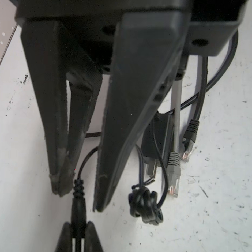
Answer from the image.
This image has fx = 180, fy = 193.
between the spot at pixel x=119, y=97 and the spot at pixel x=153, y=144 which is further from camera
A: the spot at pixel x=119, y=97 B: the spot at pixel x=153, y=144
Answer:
B
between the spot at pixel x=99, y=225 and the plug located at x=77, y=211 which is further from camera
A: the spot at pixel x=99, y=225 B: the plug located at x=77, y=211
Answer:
A
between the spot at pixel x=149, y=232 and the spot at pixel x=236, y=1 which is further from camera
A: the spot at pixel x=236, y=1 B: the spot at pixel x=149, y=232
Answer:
B
